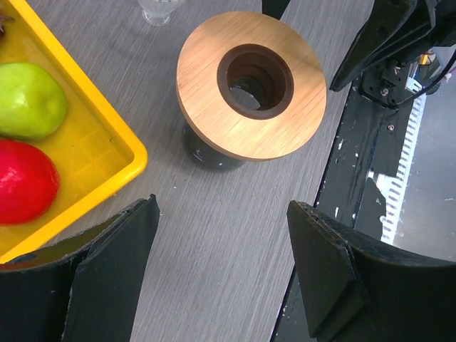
How far are the tips of the gripper jaws from the yellow tray @ (95, 151)? No need to be exact. Tell me briefly.
=> Something like 217 mm.
